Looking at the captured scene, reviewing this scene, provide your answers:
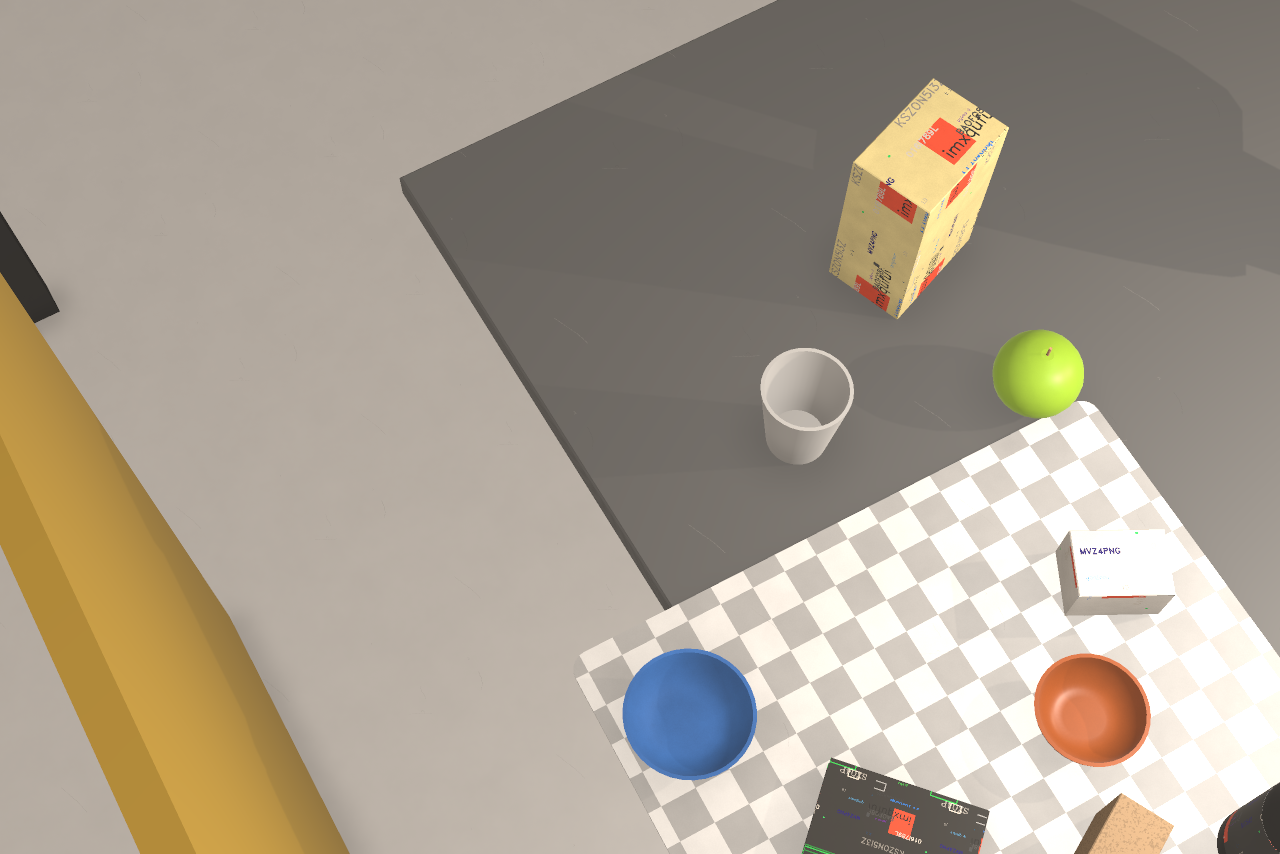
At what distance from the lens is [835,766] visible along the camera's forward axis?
118.8 cm

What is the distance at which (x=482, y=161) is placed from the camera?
4.715ft

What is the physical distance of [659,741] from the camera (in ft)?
3.963

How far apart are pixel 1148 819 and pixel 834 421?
359 mm

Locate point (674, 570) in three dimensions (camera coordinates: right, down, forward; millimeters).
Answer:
(27, 112, 1274)

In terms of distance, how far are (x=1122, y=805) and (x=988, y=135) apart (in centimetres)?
50.7

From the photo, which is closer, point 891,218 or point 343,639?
point 891,218

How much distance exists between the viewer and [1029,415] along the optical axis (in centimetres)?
130.3

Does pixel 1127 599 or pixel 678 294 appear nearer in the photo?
pixel 1127 599

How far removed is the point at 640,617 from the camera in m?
2.014

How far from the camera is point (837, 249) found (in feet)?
4.445

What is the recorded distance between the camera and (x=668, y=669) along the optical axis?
1.219m

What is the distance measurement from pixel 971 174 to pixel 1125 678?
39.9 centimetres

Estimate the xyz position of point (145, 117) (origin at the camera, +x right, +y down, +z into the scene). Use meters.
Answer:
(-0.707, -0.442, 2.330)

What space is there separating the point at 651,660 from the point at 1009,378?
0.363 m

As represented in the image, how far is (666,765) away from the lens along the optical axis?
1189 mm

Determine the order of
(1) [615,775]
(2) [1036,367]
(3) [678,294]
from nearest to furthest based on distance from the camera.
(2) [1036,367], (3) [678,294], (1) [615,775]
